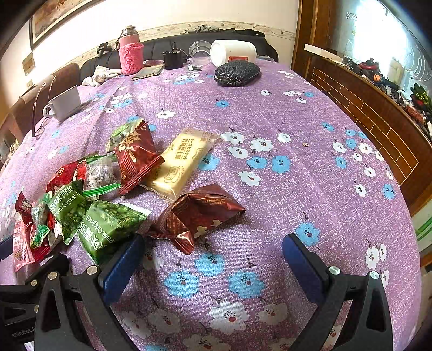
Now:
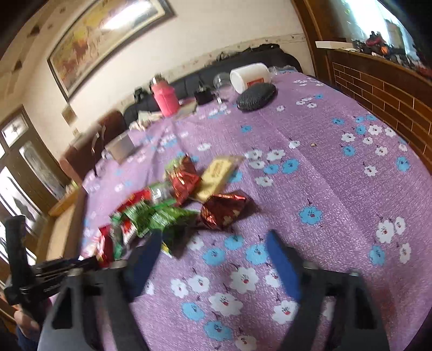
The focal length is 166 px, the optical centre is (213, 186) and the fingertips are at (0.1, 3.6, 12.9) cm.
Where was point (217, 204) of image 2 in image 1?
[192, 210]
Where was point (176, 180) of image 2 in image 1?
[125, 155]
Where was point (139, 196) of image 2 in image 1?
[71, 172]
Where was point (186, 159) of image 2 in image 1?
[140, 127]
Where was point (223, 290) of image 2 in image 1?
[202, 330]
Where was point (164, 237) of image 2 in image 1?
[100, 249]
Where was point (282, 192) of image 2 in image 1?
[273, 198]
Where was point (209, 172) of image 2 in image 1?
[172, 150]
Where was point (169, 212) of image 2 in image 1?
[110, 208]
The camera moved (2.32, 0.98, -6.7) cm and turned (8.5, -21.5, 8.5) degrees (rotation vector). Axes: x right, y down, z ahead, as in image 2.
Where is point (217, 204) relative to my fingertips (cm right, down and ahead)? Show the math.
Match in image 1: (192, 210)
Lens distortion: small
Corrected for the turn = (192, 210) rotated by (-8.5, 21.5, -8.5) degrees = (262, 235)
Shift in x = 262 - 217 = 45 px
Pixels from centre = 262 - 213 = 49 px
Depth = (focal length * move right - pixels from centre * move ahead) / shift = (166 * 2.32 - 49 * (-6.7)) / 45 = (385.12 - (-328.3)) / 45 = 713.42 / 45 = 15.9 cm
Right of the camera = (x - centre x) * depth / focal length = (217 - 213) * 15.9 / 166 = 0.4 cm
Down from the camera = (y - centre y) * depth / focal length = (204 - 186) * 15.9 / 166 = 1.7 cm
Offset = (right, down, depth) - fingertips = (0.4, 1.7, 15.9) - (0.1, 3.6, 12.9) = (0.3, -1.9, 3.0) cm
Is that point where the fingertips would close? no
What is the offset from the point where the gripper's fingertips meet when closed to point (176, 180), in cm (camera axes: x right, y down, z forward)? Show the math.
Match in image 1: (125, 155)
Lens distortion: too large to triangulate
Estimated depth ~ 21.5 cm
Right of the camera = (x - centre x) * depth / focal length = (176 - 213) * 21.5 / 166 = -4.8 cm
Down from the camera = (y - centre y) * depth / focal length = (180 - 186) * 21.5 / 166 = -0.8 cm
Offset = (right, down, depth) - fingertips = (-4.8, -0.8, 21.5) - (0.1, 3.6, 12.9) = (-4.9, -4.4, 8.6) cm
Is that point where the fingertips would close? no
